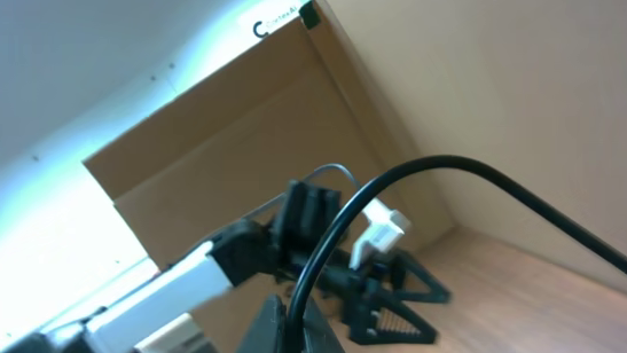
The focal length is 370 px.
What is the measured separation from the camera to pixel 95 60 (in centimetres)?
207.3

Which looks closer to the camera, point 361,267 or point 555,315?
point 361,267

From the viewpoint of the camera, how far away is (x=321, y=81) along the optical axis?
100.6cm

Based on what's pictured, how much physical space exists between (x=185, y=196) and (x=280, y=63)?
0.442 metres

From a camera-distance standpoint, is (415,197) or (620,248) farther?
(415,197)

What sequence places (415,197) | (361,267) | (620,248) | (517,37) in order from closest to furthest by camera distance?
(361,267) < (517,37) < (620,248) < (415,197)

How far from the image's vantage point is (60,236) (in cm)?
218.0

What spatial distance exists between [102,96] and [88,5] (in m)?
0.515

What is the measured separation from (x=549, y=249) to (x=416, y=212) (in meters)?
0.356

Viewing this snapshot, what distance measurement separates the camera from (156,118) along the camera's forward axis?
970 millimetres

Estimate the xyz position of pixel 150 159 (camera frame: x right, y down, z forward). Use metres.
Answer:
(-0.440, -0.045, 0.978)

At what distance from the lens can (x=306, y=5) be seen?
0.975 metres

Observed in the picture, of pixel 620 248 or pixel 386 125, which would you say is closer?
pixel 620 248

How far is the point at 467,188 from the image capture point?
0.920 meters

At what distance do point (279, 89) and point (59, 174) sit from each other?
6.041 feet

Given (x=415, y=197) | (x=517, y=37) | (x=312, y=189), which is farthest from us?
(x=415, y=197)

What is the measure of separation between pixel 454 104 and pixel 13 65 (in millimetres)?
2405

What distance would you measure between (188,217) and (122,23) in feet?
5.403

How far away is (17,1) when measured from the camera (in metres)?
1.961

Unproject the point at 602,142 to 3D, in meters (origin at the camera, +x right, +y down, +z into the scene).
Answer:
(0.379, -0.044, 0.506)

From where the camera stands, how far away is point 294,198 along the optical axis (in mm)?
458

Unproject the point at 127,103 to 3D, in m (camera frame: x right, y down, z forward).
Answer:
(-1.102, -0.432, 2.134)

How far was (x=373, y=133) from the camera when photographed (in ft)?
3.388
